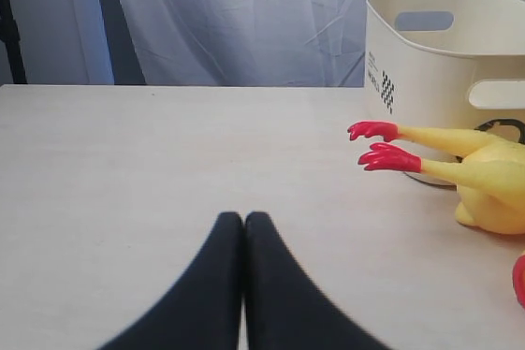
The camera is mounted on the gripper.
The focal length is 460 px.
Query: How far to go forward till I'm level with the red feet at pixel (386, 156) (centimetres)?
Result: 22.2 cm
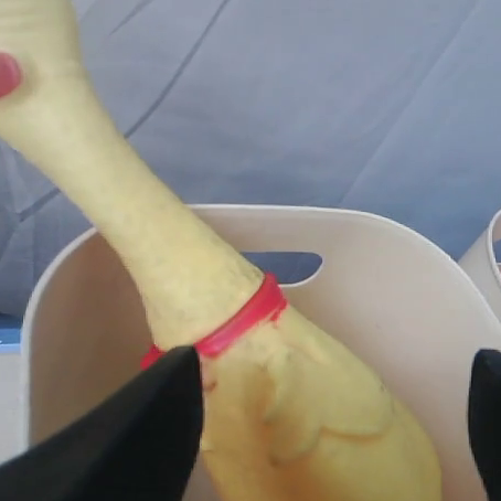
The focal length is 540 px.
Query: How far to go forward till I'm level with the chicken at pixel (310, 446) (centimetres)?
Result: 3.9 cm
